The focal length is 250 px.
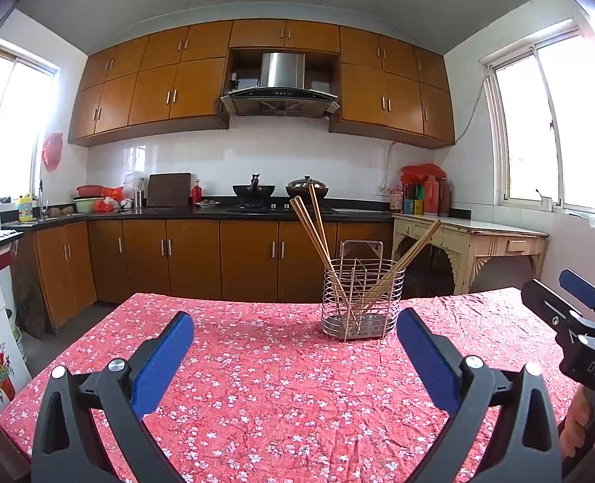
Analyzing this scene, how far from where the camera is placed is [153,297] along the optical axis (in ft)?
1.64

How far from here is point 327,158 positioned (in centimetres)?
202.8

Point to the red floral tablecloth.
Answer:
[257,401]

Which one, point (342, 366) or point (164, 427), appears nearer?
point (164, 427)

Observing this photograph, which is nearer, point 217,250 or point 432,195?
point 217,250

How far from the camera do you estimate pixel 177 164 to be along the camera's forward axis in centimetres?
190.3

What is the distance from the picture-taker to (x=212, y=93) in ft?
4.91

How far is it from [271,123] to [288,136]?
0.19 meters

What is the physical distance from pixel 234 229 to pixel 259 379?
1276 millimetres

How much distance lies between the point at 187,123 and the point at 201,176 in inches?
18.86

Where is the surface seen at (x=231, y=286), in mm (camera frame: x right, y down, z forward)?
(-436, 296, 1562)

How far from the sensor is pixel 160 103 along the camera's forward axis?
1.46 meters

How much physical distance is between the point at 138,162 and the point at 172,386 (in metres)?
2.27

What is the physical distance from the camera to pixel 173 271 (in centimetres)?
150.0

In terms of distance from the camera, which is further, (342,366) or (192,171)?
(192,171)

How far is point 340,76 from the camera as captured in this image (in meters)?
1.59

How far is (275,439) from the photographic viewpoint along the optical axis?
0.633 feet

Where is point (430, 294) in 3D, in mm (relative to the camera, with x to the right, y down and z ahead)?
(757, 299, 1225)
